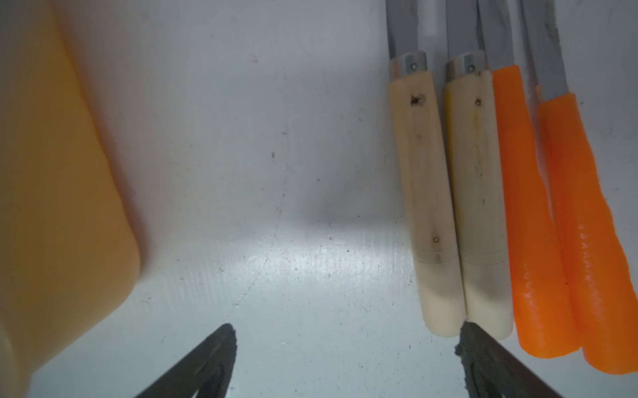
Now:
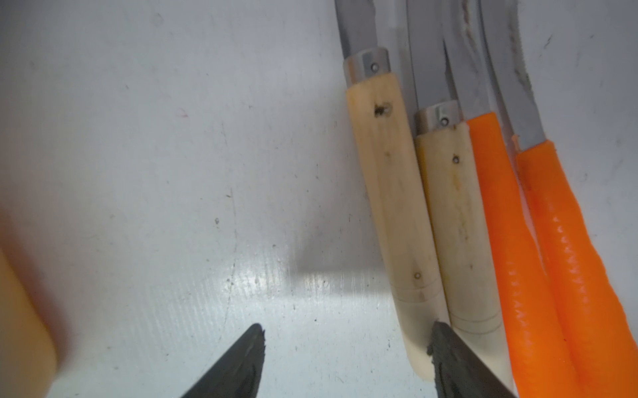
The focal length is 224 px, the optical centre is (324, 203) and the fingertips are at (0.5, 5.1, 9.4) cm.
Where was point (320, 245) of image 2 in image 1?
[357, 182]
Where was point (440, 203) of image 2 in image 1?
[462, 142]
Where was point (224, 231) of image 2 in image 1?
[278, 164]
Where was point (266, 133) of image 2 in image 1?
[321, 79]
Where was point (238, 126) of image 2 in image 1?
[298, 72]
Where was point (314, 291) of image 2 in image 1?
[349, 225]
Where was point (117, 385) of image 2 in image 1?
[181, 293]
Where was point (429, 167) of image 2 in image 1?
[453, 109]
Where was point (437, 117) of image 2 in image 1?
[464, 64]
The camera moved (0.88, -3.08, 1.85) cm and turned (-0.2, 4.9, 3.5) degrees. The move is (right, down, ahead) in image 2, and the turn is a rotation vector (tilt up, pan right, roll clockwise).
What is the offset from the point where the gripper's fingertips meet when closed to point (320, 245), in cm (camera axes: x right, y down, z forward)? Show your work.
Same point in image 1: (357, 182)
Lens distortion: small
Corrected for the turn = (357, 182) rotated by (0.2, -4.9, -3.5) degrees = (336, 180)
Parallax in y = 180 - 245 = -65 px
Pixels from centre = 180 - 203 = -23 px
Depth = (focal length × move down - pixels from centre × move ahead) / parallax = (224 × (-3.08) - (-23) × 1.85) / (-65) = (-689.92 - (-42.55)) / (-65) = -647.37 / (-65) = 10.0 cm
Right of the camera = (x - centre x) × depth / focal length = (320 - 324) × 10.0 / 224 = -0.2 cm
Down from the camera = (y - centre y) × depth / focal length = (245 - 203) × 10.0 / 224 = 1.9 cm
Offset = (right, down, depth) - fingertips = (-0.2, 1.9, 10.0) - (0.5, 5.1, 9.4) = (-0.7, -3.2, 0.6) cm
Between the fingers? no
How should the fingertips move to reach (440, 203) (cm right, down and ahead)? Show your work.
Same point in image 1: (462, 142)
Lens distortion: small
Corrected for the turn = (462, 142) rotated by (0.2, -4.9, -3.5) degrees = (433, 137)
Parallax in y = 137 - 203 = -66 px
Pixels from centre = 137 - 203 = -66 px
Depth = (focal length × move down - pixels from centre × move ahead) / parallax = (224 × (-3.08) - (-66) × 1.85) / (-66) = (-689.92 - (-122.1)) / (-66) = -567.82 / (-66) = 8.6 cm
Right of the camera = (x - centre x) × depth / focal length = (440 - 324) × 8.6 / 224 = 4.5 cm
Down from the camera = (y - centre y) × depth / focal length = (203 - 203) × 8.6 / 224 = 0.0 cm
Offset = (right, down, depth) - fingertips = (4.5, 0.0, 8.6) - (0.5, 5.1, 9.4) = (4.0, -5.1, -0.8) cm
Between the fingers? no
